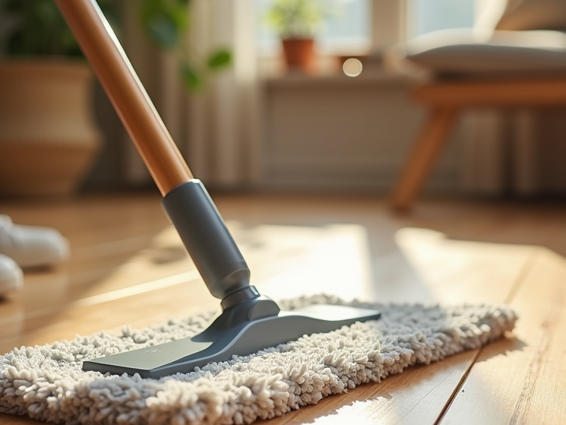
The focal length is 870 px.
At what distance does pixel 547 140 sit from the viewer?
285 cm

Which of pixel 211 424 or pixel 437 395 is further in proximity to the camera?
pixel 437 395

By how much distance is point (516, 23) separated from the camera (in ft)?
8.19

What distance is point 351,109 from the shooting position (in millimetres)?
3205

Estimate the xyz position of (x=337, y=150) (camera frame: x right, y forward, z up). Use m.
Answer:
(0.20, 3.25, 0.23)

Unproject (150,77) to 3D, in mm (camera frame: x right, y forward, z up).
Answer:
(-498, 3267, 509)

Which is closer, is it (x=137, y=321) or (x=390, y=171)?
(x=137, y=321)

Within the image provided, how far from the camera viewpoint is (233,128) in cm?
315

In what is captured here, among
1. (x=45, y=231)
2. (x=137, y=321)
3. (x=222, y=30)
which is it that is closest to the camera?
(x=137, y=321)

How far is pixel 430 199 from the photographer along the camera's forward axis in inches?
111

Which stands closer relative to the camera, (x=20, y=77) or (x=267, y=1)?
(x=20, y=77)

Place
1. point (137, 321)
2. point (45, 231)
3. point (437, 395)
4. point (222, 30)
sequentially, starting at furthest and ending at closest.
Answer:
point (222, 30), point (45, 231), point (137, 321), point (437, 395)

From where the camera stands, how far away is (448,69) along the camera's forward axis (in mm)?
2164

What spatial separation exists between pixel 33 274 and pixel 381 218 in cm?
107

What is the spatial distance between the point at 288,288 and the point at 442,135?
1.31 metres

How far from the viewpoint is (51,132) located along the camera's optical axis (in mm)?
2624

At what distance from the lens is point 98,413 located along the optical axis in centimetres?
49

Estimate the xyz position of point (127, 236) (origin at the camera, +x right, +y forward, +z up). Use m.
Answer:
(-0.31, 1.69, -0.05)

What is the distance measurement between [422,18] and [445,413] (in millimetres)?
2782

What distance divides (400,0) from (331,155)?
0.60 m

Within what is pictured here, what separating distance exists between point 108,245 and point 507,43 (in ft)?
3.65

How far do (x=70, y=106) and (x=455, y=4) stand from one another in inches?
55.3

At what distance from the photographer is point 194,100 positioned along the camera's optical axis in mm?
3173
